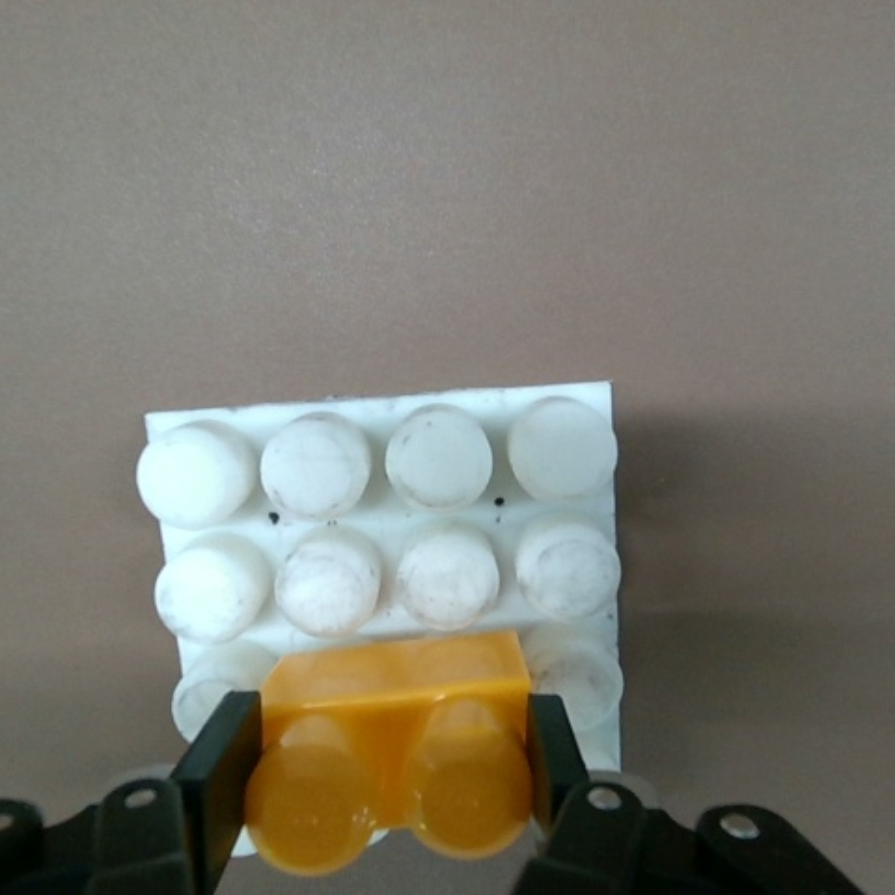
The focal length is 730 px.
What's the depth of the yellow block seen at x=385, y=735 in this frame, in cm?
Its depth is about 15.4 cm.

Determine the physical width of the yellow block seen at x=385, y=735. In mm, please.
About 53 mm across.

